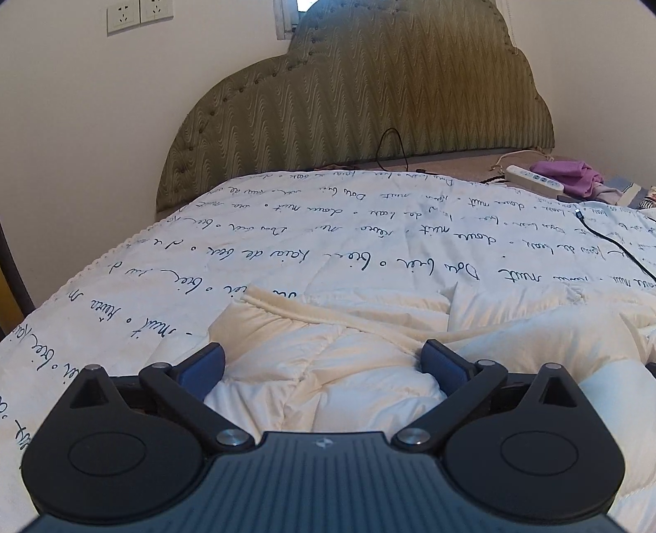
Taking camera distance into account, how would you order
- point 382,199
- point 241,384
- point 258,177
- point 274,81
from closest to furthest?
point 241,384 → point 382,199 → point 258,177 → point 274,81

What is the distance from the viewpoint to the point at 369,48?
750 mm

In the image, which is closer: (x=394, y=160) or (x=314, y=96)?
(x=314, y=96)

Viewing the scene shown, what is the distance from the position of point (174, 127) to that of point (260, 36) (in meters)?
0.339

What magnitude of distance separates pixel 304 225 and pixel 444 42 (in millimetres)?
1026

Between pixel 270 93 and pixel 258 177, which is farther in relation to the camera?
pixel 270 93

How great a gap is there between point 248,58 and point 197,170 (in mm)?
336

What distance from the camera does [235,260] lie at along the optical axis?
0.301 m

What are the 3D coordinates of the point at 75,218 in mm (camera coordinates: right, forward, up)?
(-642, 584, 124)

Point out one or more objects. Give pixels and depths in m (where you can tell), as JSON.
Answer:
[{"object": "green headboard", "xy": [368, 100], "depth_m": 0.822}, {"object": "cream padded garment", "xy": [327, 369]}, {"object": "script-print quilt", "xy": [368, 228], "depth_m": 0.349}]

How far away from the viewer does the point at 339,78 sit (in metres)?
0.754

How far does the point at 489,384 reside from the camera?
0.256 ft

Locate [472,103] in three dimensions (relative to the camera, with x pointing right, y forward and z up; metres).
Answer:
(0.589, 1.030, 0.666)

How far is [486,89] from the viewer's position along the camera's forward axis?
1.043 m

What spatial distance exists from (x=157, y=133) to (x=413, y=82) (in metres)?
0.798

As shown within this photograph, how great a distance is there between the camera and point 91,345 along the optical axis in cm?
18.2

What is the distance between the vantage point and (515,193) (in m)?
0.444

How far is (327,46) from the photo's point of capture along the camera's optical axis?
0.698 m
